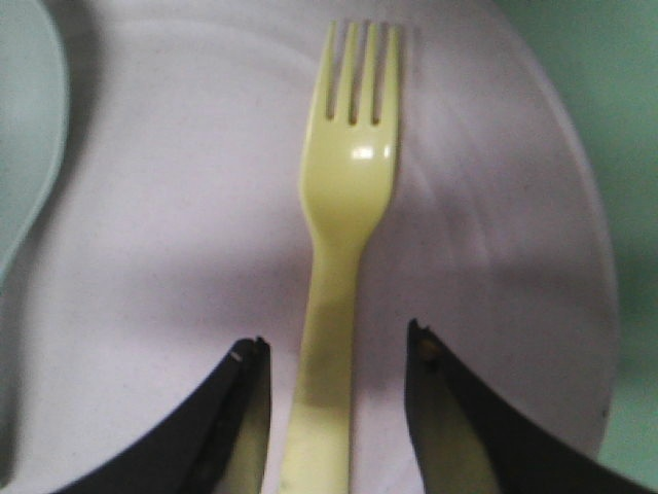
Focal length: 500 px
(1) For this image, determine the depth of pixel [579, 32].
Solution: 13.9cm.
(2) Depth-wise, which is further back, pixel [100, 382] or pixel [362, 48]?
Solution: Pixel [100, 382].
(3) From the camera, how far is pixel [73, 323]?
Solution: 15.4cm.
